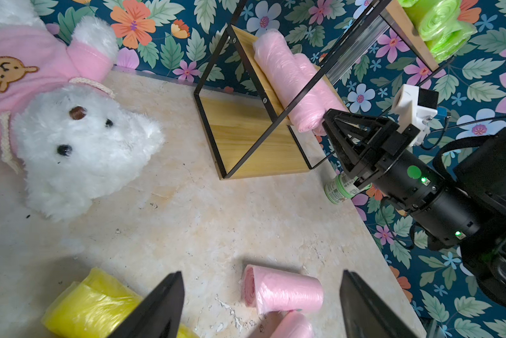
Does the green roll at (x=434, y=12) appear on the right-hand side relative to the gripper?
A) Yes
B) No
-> A
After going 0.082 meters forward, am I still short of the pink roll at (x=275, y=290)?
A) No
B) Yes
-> B
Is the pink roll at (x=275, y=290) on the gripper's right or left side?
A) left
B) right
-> B
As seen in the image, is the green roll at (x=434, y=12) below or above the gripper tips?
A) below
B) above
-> B
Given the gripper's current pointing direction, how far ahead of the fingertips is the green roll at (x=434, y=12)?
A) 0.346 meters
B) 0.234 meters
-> B
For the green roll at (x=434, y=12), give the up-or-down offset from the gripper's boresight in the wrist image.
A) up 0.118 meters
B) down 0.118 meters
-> A
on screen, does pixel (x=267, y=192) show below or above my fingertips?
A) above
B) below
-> A
